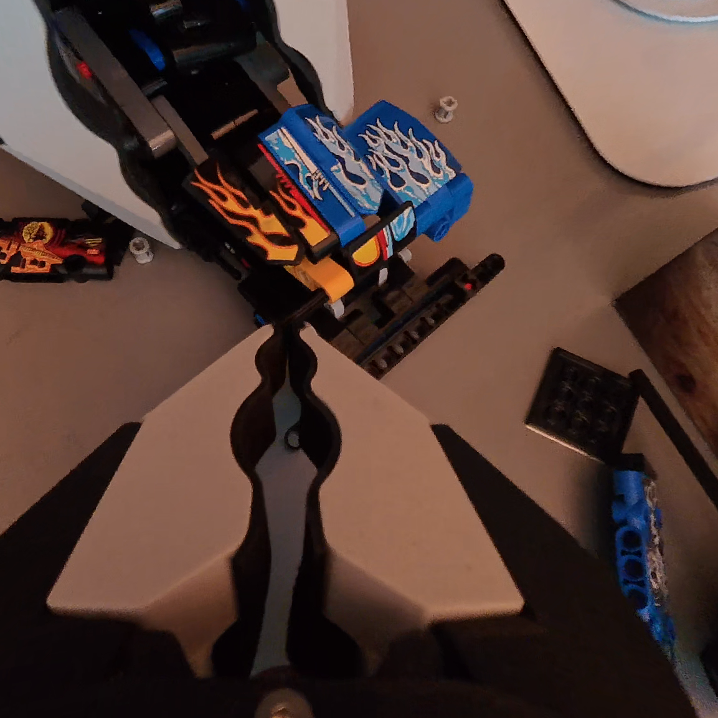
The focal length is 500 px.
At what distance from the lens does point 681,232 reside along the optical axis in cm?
22.2

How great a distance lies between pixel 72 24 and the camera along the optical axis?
0.133m

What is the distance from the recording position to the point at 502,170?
0.221 m

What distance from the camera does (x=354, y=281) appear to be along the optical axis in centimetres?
14.2

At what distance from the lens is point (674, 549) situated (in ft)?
0.588

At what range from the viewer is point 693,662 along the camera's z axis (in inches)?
6.63

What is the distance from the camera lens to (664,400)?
19.6cm

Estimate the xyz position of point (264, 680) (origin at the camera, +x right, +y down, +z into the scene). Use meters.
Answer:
(-0.010, 0.034, 0.051)

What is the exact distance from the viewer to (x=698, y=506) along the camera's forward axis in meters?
0.185

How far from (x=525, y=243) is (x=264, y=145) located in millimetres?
119

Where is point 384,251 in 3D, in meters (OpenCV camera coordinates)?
(0.006, -0.030, 0.144)

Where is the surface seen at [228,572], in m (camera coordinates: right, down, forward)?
(-0.018, 0.029, 0.066)

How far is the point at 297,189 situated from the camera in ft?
0.443
